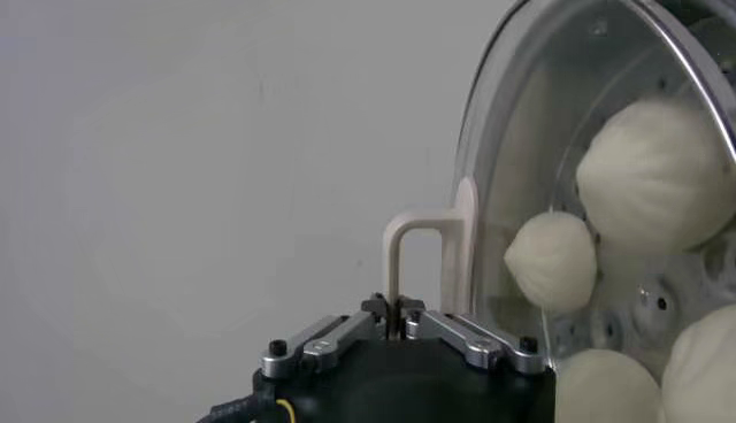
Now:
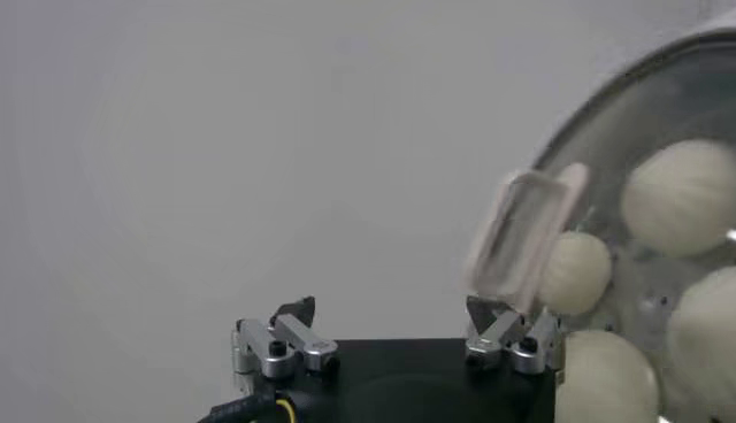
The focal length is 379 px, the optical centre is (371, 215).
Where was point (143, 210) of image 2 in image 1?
[123, 293]
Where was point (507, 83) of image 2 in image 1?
[449, 26]
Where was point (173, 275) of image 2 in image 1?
[176, 344]
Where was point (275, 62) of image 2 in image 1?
[188, 97]
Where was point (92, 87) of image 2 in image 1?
[20, 189]
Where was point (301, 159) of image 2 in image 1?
[255, 190]
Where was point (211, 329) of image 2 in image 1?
[232, 382]
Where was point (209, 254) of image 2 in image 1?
[203, 314]
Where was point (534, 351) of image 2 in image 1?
on the gripper
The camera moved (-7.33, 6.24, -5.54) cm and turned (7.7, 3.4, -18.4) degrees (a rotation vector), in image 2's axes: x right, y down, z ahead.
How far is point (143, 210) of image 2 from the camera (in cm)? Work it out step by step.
In image 1: (123, 293)
Lens distortion: small
Corrected for the turn = (123, 293) rotated by (-7.7, -3.4, 18.4) degrees = (62, 258)
Parallax in x = 62 − 143 = -81 px
Pixels from centre = 62 − 371 = -309 px
Depth = (focal length × move right − pixels from centre × move ahead) / parallax = (379 × (-7.33) − (-309) × (-5.54)) / (-81) = (-2778.07 − 1711.86) / (-81) = -4489.93 / (-81) = 55.4 cm
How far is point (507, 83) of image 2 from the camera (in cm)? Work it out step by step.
In image 1: (449, 26)
Lens distortion: small
Corrected for the turn = (449, 26) rotated by (-7.7, -3.4, 18.4) degrees = (467, 115)
Parallax in x = 467 − 507 = -40 px
Pixels from centre = 467 − 371 = 96 px
Depth = (focal length × move right − pixels from centre × move ahead) / parallax = (379 × (-7.33) − 96 × (-5.54)) / (-40) = (-2778.07 − (-531.84)) / (-40) = -2246.23 / (-40) = 56.2 cm
